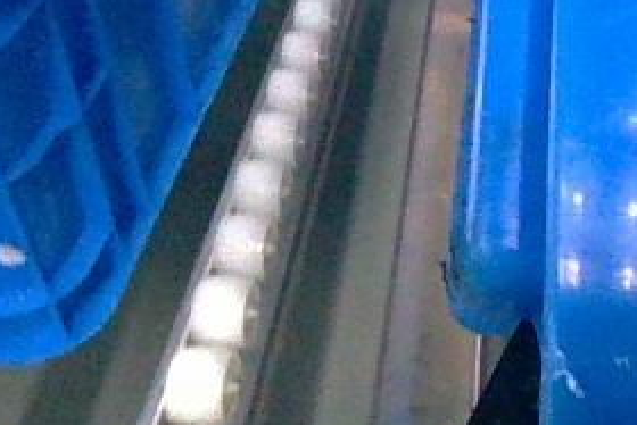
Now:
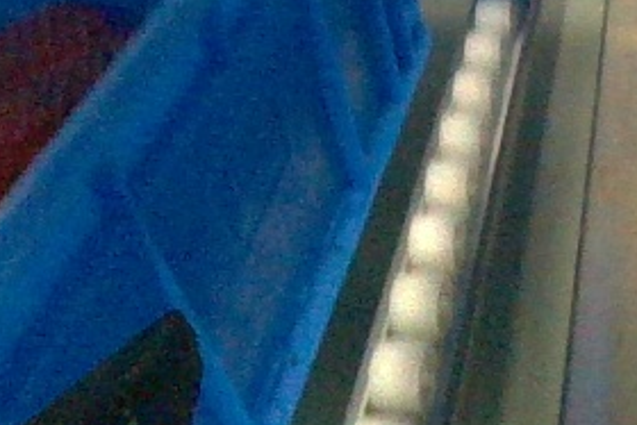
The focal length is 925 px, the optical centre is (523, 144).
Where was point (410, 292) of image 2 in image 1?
[297, 43]
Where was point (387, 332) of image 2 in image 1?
[279, 67]
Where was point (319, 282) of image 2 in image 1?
[226, 25]
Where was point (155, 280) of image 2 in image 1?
out of view
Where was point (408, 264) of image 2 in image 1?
[293, 30]
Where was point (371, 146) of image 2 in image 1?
out of view
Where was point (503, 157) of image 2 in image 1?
out of view
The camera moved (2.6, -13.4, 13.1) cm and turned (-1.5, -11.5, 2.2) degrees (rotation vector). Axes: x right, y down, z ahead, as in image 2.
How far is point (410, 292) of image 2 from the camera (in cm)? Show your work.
Match in image 1: (297, 43)
Lens distortion: small
Without the rotation = (297, 43) rotated by (1.5, 11.5, -2.2) degrees = (483, 27)
Shift in y = 27 - 292 = -265 px
Pixels from centre = 27 - 144 = -117 px
Depth = (focal length * move down - pixels from centre * move ahead) / shift = (925 * (-13.4) - (-117) * 13.1) / (-265) = (-12395 - (-1532.7)) / (-265) = -10862.3 / (-265) = 41.0 cm
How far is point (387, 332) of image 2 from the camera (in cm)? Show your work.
Match in image 1: (279, 67)
Lens distortion: small
Without the rotation = (279, 67) rotated by (1.5, 11.5, -2.2) degrees = (467, 51)
Shift in y = 51 - 332 = -281 px
Pixels from centre = 51 - 144 = -93 px
Depth = (focal length * move down - pixels from centre * move ahead) / shift = (925 * (-13.4) - (-93) * 13.1) / (-281) = (-12395 - (-1218.3)) / (-281) = -11176.7 / (-281) = 39.8 cm
